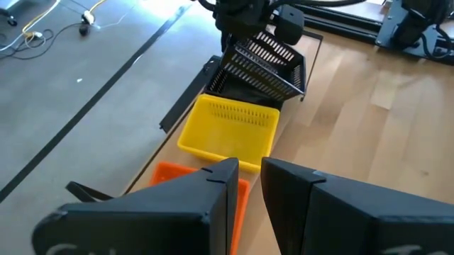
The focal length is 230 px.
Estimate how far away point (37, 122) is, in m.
1.644
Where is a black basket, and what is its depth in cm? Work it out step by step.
Position in the image: (225, 86)
Edge pixels: (211, 79), (282, 103)
Size in the image = √((282 - 211)² + (103 - 79)²) = 75 px
True size ≈ 15.8 cm
Depth = focal length · true size / size in the image = 230 · 15.8 / 75 = 48.5 cm
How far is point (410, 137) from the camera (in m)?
0.474
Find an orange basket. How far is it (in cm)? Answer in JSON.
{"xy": [169, 171], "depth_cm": 39.0}
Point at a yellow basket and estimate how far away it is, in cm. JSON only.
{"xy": [229, 130], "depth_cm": 45.9}
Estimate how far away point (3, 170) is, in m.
1.472
